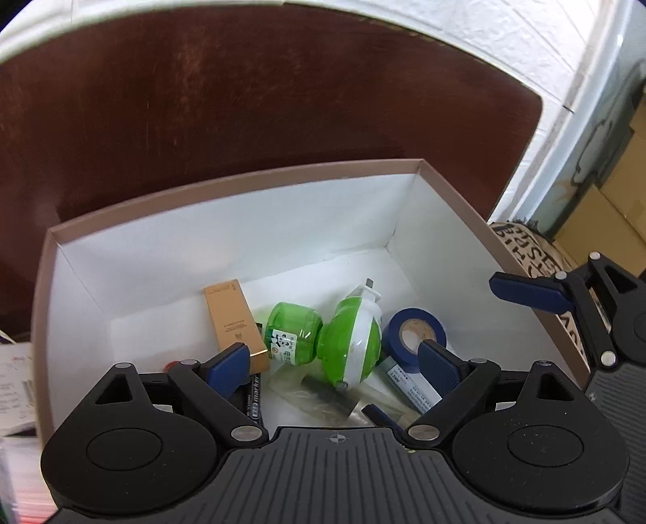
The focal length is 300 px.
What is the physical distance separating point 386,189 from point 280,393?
192 mm

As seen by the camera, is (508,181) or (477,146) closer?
(477,146)

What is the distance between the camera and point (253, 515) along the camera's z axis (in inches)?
1.48

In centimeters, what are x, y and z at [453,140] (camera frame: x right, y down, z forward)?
(11.8, -13.4, 26.5)

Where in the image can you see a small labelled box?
(409, 386)

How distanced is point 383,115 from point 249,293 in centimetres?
19.2

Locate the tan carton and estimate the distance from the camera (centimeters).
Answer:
(236, 318), 21.6 centimeters

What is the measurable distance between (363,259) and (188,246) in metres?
0.182

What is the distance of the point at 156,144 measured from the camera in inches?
5.75

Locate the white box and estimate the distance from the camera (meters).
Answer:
[226,237], 0.218 meters

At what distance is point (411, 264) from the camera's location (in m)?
0.305

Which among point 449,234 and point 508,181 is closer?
point 449,234

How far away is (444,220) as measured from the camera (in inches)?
9.75

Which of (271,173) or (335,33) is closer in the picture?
(335,33)

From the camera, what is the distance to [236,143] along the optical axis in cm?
17.5

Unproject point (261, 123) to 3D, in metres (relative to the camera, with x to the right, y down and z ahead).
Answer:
(-0.047, -0.097, 0.173)

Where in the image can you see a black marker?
(254,397)

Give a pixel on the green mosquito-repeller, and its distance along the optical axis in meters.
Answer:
(323, 343), 0.207 meters

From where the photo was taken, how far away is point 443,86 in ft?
0.686

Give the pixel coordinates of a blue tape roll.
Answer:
(415, 335)

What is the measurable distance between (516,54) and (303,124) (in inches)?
12.46

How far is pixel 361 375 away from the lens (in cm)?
20.1

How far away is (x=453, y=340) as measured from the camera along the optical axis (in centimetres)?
27.3
